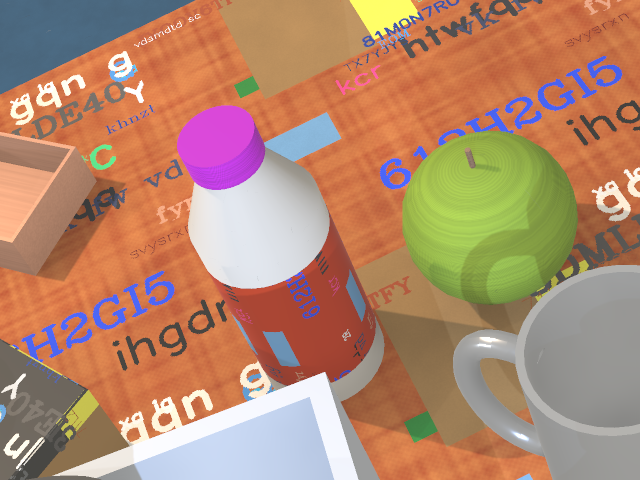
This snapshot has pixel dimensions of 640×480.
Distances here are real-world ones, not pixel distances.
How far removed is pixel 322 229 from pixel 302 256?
0.014 m

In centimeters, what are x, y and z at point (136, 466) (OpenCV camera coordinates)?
(-6.2, 7.6, 51.8)

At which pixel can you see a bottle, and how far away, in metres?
(277, 256), 0.581 metres

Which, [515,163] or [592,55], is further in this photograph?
[592,55]

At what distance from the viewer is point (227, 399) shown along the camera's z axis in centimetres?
67.4

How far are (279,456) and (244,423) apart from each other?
0.084 ft

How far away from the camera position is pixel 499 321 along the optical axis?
2.160ft

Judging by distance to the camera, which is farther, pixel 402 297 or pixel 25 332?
pixel 25 332

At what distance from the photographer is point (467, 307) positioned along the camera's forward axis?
668 mm

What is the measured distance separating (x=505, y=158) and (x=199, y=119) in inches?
5.17

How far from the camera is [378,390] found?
25.75 inches

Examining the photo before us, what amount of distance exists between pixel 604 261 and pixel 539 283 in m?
0.042

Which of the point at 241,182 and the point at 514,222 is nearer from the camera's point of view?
the point at 241,182

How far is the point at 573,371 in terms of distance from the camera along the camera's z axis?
55.7cm

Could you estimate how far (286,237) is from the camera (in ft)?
1.901

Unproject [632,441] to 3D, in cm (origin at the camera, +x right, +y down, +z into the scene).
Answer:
(9.8, 6.3, 48.6)

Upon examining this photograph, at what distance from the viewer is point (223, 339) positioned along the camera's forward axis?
2.280 feet

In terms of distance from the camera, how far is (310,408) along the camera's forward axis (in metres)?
0.518
